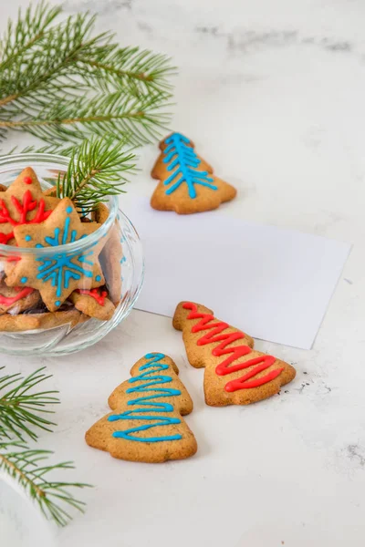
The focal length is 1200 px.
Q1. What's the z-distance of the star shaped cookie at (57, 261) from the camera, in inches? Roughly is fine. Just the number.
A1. 26

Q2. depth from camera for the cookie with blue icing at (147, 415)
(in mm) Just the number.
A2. 665

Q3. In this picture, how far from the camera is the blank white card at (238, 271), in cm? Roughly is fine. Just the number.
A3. 78

